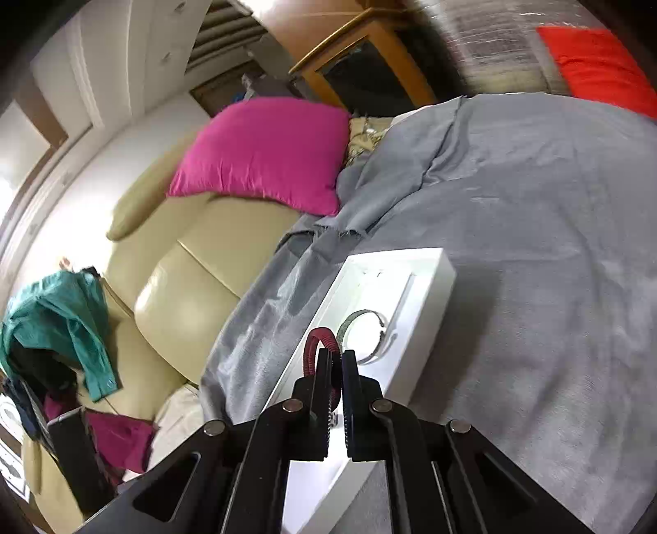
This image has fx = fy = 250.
Checking: how far is point [189, 371] from point [148, 298]? Use inches. A rough figure will do. Format: JSON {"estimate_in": 8}
is point [189, 371] behind point [264, 369] depth-wise
Format: JSON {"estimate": true}
Can you tell how far point [148, 298] is from the camera? Use inches. A rough figure will do. Format: JSON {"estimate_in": 19}
I want to know how far point [493, 289] is from the camera. Use inches. A rough figure will do. Format: JSON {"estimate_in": 8}
